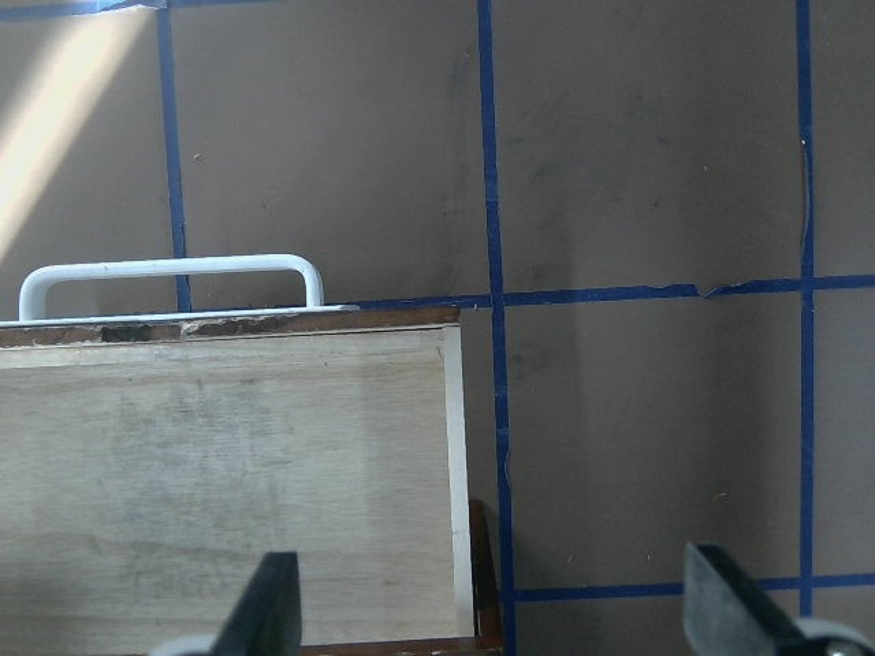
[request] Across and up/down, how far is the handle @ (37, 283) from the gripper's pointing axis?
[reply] left by 23.4 cm and up by 6.4 cm
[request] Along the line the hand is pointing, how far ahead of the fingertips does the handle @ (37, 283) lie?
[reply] about 19.2 cm
